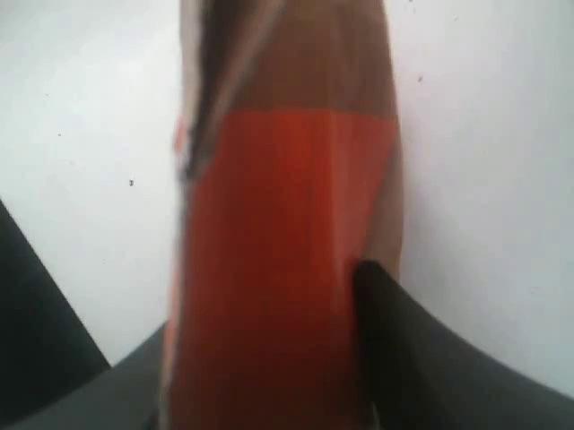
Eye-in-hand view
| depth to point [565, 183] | 8.2 inches |
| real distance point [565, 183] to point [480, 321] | 3.0 inches |
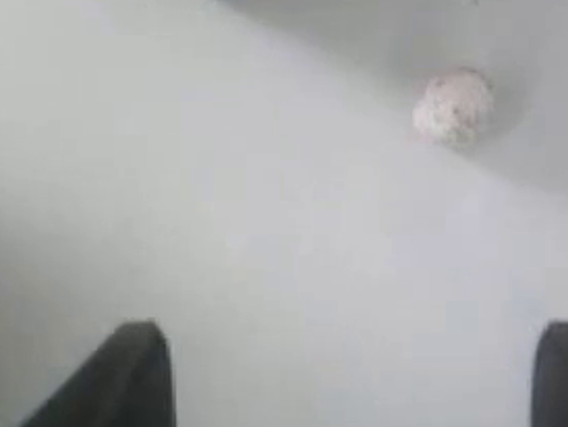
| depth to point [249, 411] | 9.3 inches |
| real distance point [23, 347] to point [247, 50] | 3.5 inches |
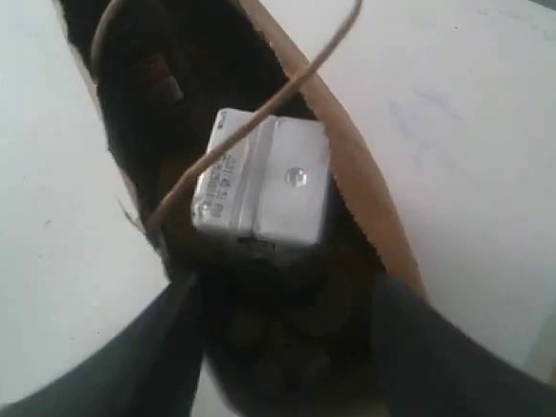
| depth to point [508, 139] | 17.5 inches |
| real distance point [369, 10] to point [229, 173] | 17.2 inches |
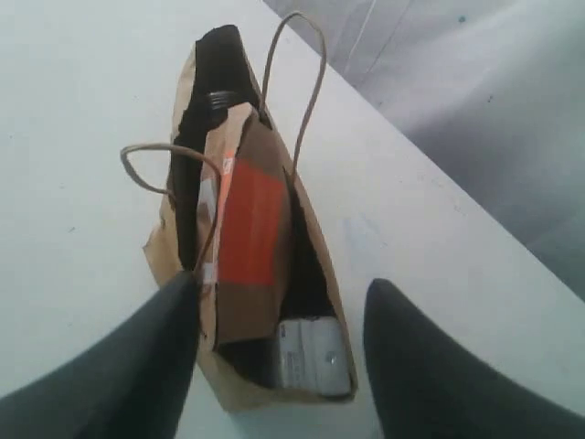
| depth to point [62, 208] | 21.6 inches |
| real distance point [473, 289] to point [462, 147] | 10.2 inches |
